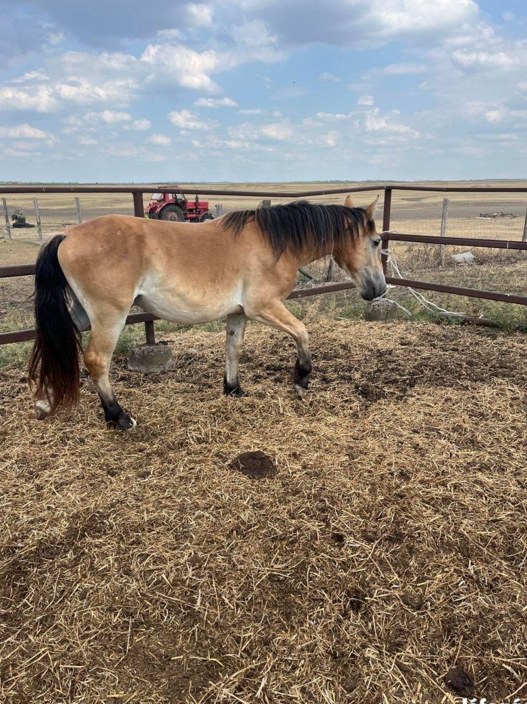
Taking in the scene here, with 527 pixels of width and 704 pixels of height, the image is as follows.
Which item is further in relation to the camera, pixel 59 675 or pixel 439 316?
pixel 439 316

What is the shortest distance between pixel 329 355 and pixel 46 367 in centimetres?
294

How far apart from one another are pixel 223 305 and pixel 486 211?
151ft

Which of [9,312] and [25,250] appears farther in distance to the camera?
[25,250]

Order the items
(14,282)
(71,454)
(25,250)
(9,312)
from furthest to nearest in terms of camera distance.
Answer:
(25,250)
(14,282)
(9,312)
(71,454)

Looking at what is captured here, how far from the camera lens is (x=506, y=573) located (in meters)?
2.20

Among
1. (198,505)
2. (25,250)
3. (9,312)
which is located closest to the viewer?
(198,505)

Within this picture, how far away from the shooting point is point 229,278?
369cm

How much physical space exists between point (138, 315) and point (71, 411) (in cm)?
130

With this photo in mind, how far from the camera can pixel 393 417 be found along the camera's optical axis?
3.67m

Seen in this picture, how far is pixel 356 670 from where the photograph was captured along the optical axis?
5.82 feet

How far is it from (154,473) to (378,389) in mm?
2201

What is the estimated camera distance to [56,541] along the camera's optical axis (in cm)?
241

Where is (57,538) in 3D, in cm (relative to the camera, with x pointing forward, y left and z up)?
(243, 108, -97)

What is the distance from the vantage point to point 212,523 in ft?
8.25

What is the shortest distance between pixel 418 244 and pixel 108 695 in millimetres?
18265

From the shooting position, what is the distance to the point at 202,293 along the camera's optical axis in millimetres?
3590

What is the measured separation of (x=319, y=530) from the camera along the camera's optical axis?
2.46 meters

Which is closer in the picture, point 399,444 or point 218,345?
point 399,444

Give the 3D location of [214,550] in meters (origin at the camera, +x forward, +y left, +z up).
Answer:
(2.33, 0.25, -0.99)

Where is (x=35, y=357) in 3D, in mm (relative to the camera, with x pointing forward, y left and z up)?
(3373, 1652, -41)

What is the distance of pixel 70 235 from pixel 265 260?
1.47 meters

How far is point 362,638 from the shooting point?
1.89 meters
